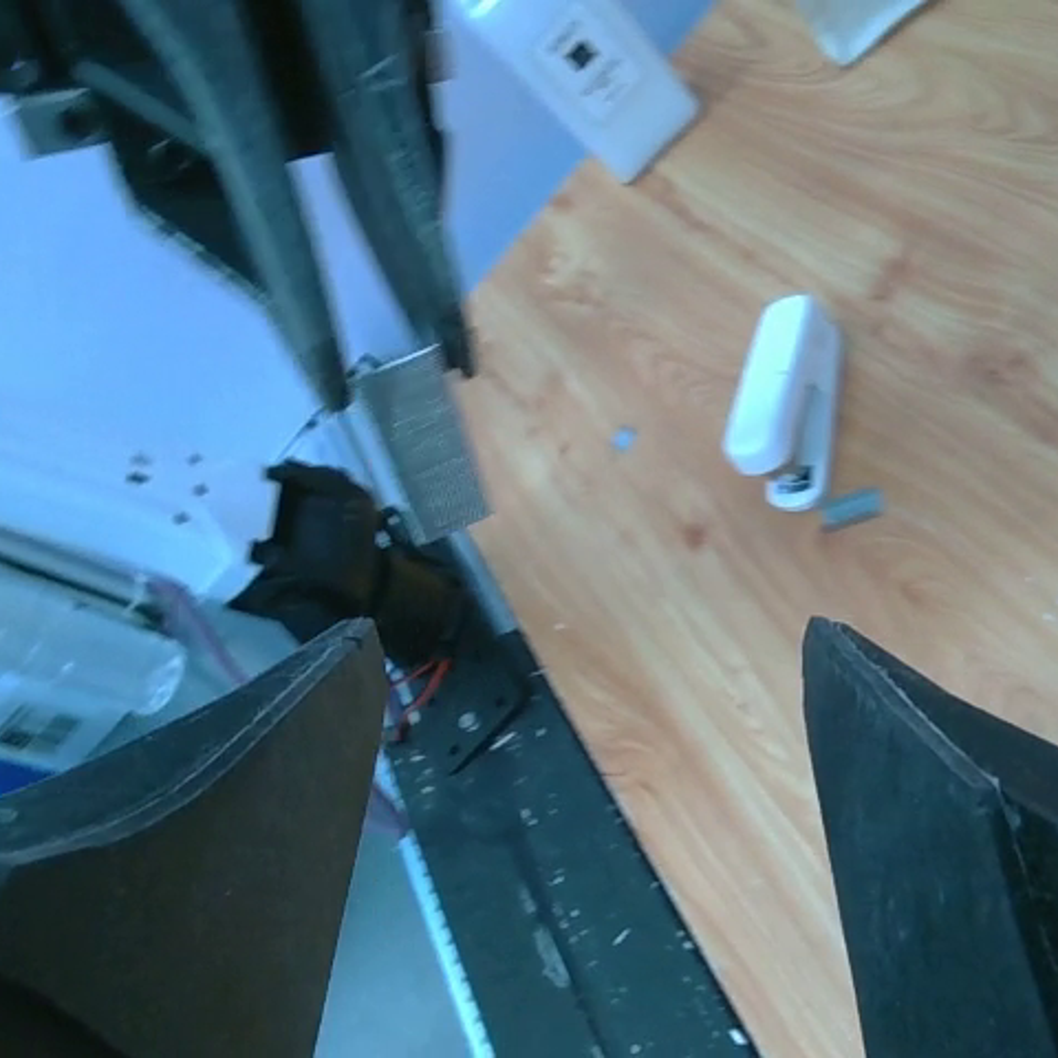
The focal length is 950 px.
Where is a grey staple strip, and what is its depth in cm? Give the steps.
Pixel: (419, 446)
Endpoints: (388, 456), (463, 430)
Size in pixels = sqrt((463 - 388)^2 + (456 - 430)^2) = 79 px
True size ≈ 1.1 cm
Depth = focal length * true size / size in pixels = 950 * 1.1 / 79 = 13.2 cm
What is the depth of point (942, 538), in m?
0.414
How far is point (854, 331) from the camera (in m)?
0.491
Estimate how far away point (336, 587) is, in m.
0.493
